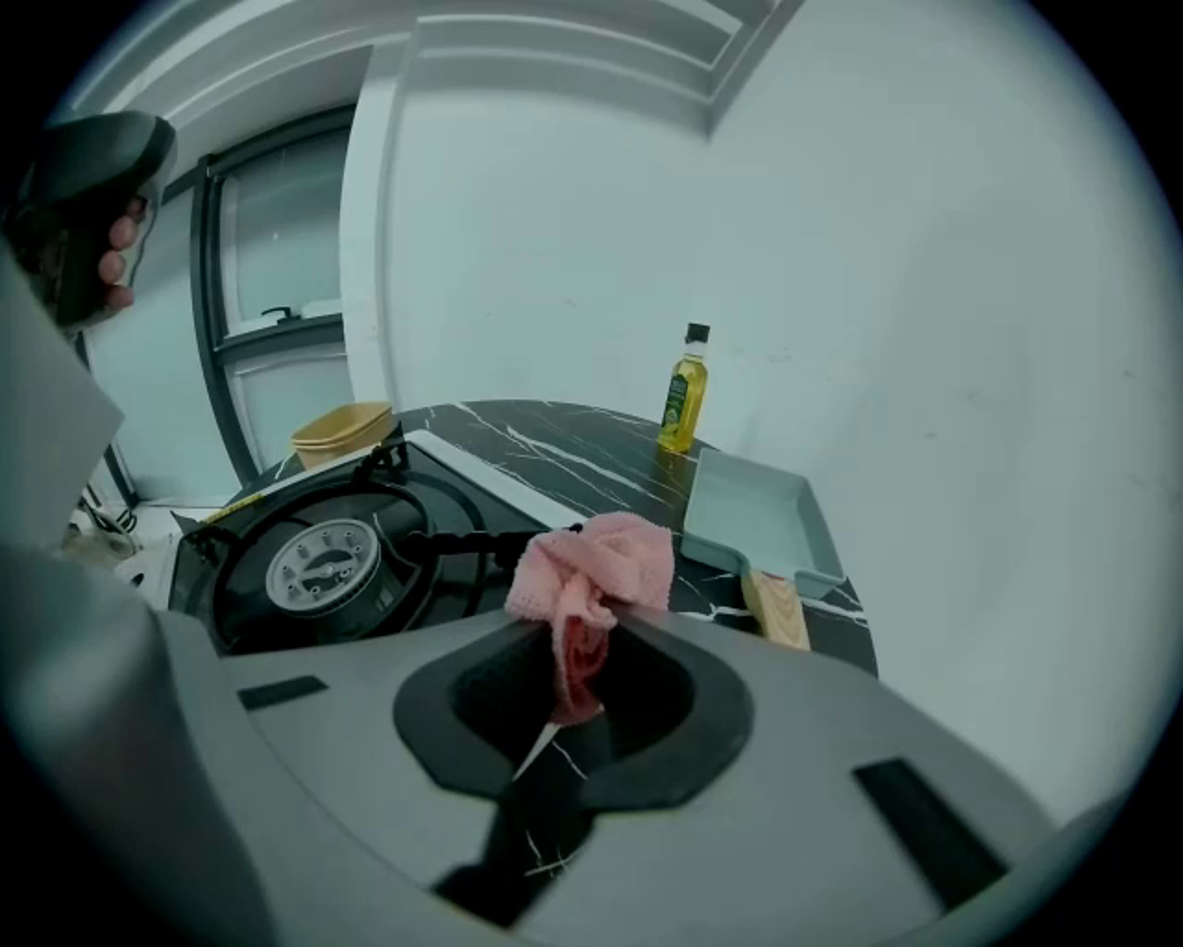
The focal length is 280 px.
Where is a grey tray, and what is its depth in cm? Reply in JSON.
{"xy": [749, 515], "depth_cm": 32.5}
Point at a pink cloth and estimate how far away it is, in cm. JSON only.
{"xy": [605, 550], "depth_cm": 9.9}
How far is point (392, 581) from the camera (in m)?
0.115
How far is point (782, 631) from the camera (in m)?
0.132
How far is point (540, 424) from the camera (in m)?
0.527
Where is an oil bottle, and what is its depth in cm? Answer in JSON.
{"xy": [688, 385], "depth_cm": 41.4}
